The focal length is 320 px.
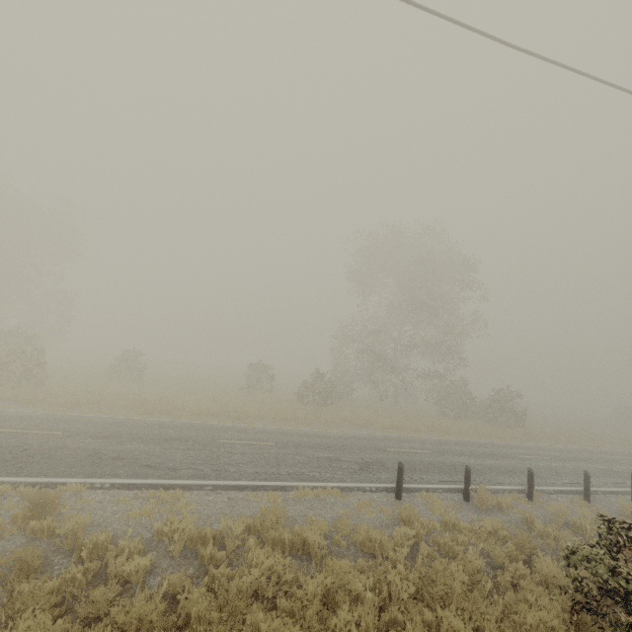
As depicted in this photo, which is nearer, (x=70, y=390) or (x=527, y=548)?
(x=527, y=548)

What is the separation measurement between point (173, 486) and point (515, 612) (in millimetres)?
7770

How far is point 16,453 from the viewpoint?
346 inches

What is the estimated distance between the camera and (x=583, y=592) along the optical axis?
4.93 metres

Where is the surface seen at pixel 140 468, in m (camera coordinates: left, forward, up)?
(4.96, 8.94, -4.32)

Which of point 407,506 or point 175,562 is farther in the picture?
point 407,506

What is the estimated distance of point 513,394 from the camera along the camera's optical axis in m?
27.7

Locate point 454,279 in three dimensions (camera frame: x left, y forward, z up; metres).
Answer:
(-12.83, 29.22, 3.33)

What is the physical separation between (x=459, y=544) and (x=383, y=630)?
3.47m

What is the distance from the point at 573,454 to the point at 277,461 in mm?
18234

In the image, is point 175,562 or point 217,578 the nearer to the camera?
point 217,578

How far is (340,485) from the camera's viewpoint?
9695mm

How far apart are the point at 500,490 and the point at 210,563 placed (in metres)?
10.2

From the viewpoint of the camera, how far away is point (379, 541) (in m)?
6.66

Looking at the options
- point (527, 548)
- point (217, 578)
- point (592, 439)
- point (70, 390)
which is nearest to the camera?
point (217, 578)

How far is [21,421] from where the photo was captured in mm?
11688

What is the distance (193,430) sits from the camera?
1346cm

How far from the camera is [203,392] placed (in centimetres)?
2409

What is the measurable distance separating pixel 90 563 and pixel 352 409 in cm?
2215

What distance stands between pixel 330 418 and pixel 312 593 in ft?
53.1

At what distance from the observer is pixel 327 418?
2020cm

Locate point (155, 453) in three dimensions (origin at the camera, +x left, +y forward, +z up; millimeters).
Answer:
(5130, 10102, -4404)

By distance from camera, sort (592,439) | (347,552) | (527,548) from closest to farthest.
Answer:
(347,552) → (527,548) → (592,439)
